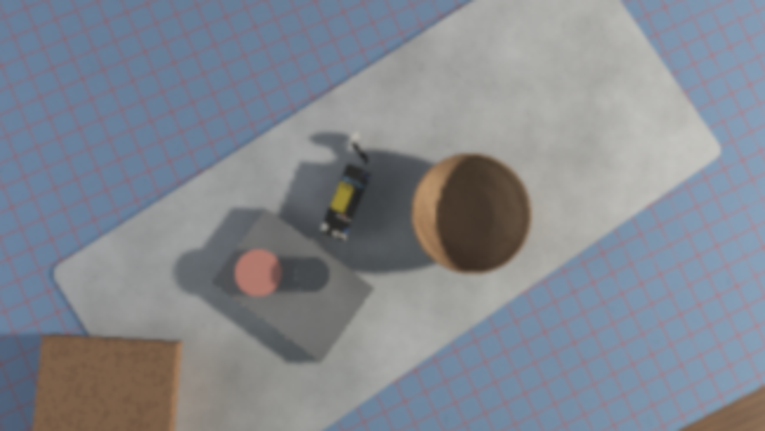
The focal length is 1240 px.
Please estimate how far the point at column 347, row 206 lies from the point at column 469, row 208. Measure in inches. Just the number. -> 4
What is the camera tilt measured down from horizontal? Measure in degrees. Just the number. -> 83
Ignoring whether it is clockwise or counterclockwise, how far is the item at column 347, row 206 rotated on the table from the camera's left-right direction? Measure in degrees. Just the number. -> 68
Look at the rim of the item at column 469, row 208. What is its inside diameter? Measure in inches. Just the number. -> 4
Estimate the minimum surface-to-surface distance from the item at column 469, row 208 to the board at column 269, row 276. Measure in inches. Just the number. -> 2
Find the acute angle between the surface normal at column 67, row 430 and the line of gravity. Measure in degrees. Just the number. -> 0
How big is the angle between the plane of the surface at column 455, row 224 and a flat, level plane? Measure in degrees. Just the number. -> 0
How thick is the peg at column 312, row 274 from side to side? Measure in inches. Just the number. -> 1
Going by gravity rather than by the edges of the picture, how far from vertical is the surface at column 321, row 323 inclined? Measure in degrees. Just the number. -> 90
